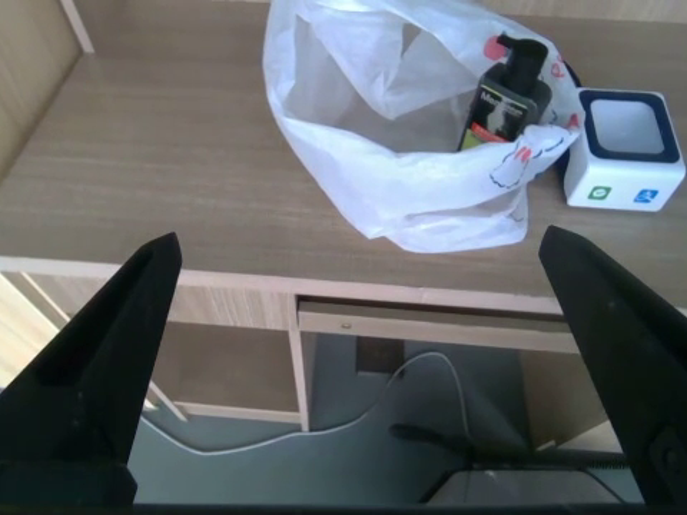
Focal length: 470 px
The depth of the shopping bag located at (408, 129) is fifty-four centimetres.
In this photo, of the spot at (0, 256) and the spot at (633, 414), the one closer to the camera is the spot at (633, 414).
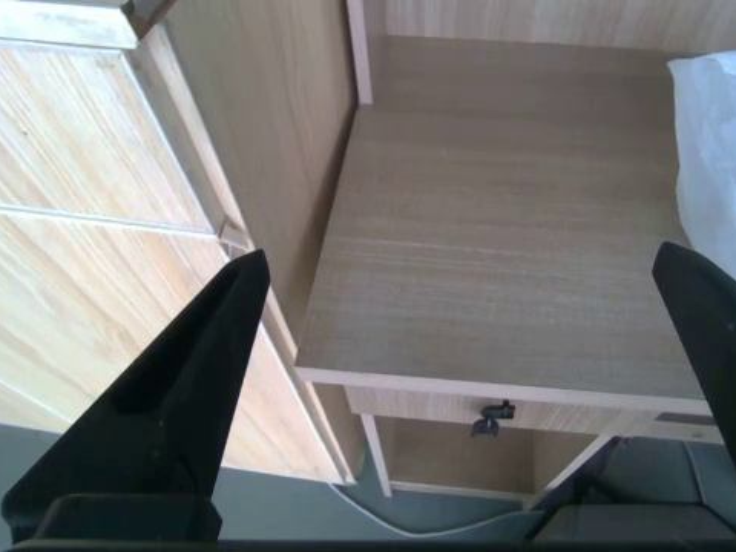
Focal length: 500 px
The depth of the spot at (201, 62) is twenty-eight centimetres.
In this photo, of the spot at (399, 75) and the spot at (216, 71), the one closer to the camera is the spot at (216, 71).
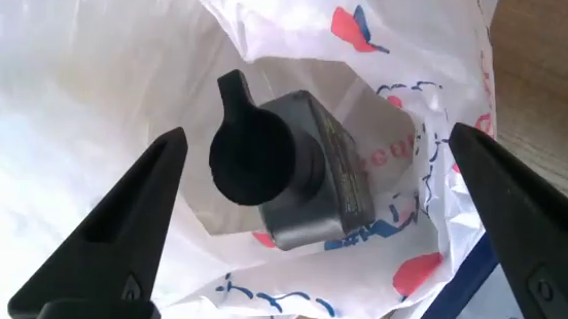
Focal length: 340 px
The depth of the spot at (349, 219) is fourteen centimetres.
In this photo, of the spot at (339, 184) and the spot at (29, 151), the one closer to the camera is the spot at (339, 184).
